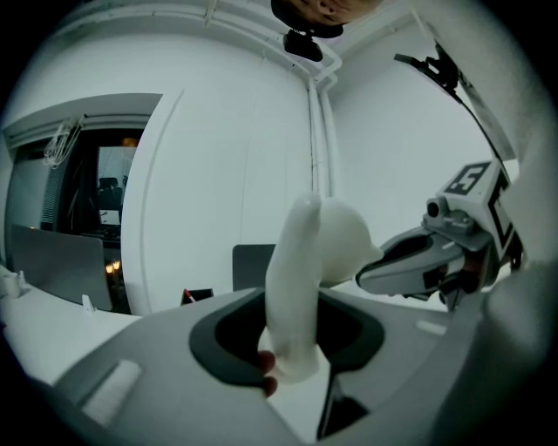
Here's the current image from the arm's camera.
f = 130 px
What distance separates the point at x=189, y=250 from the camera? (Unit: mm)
The range from the camera to the point at x=189, y=250 is 505 millimeters.
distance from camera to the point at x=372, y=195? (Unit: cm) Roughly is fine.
The range from the camera to the point at x=372, y=195 is 80 centimeters.
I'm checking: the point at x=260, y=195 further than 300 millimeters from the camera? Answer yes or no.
Yes
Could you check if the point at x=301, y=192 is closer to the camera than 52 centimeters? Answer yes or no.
No
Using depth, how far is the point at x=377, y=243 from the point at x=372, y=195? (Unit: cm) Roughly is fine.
Between the point at x=377, y=243 and the point at x=372, y=195, the distance is 34 centimeters.
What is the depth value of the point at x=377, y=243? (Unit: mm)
From the lens, the point at x=377, y=243 is about 765 millimeters away.
